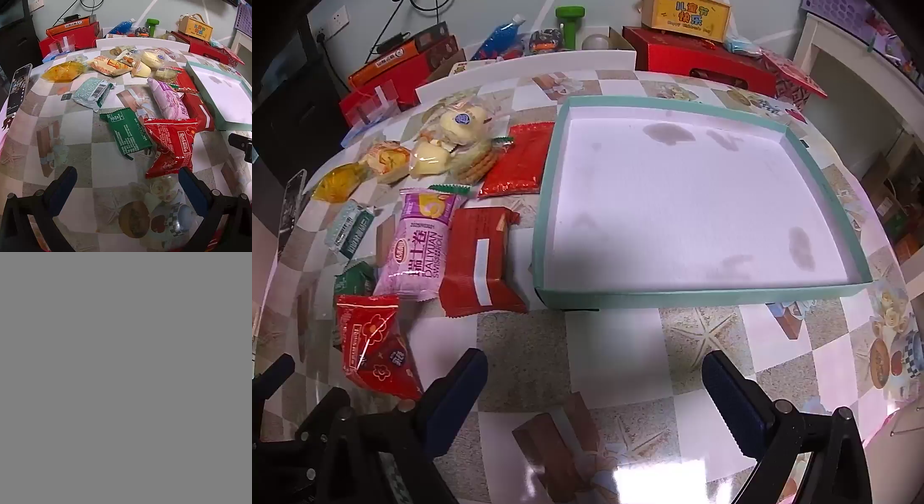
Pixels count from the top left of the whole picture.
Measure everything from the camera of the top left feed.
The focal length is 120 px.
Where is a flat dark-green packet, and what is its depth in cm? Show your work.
Position in the image: (128, 133)
Endpoints: (114, 138), (140, 123)
Size in pixels = √((140 − 114)² + (138 − 123)²) = 30 px
Actual size ≈ 4.2 cm
Depth = focal length × actual size ÷ size in pixels = 120 × 4.2 ÷ 30 = 16.8 cm
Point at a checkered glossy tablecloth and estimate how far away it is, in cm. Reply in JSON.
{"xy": [93, 155], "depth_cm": 16.8}
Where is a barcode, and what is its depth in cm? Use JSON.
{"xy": [95, 93], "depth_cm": 19.4}
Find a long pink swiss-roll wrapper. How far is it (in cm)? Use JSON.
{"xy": [168, 99], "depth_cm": 17.3}
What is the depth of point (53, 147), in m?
0.173
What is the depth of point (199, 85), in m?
0.240
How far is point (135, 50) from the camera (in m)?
0.336
